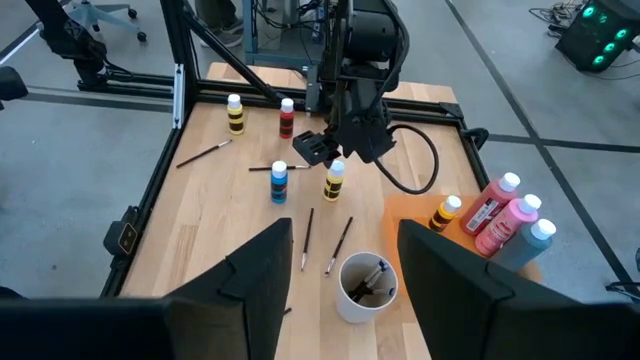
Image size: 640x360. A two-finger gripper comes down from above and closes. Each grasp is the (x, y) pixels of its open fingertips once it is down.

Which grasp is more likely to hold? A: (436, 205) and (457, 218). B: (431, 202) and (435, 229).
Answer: A

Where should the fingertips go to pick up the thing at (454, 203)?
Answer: [[435, 203], [459, 219]]

